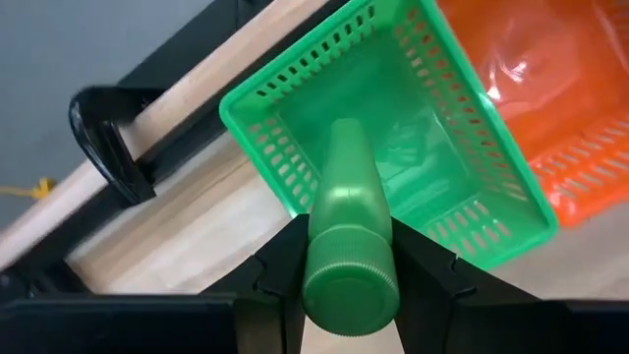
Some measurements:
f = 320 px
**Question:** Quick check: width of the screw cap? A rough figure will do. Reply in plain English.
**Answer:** Close to 2 cm.

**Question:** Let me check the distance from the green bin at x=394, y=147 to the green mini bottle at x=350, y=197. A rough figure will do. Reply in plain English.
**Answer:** I'd say 13 cm.

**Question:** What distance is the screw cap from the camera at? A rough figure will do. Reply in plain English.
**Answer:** Roughly 7 cm.

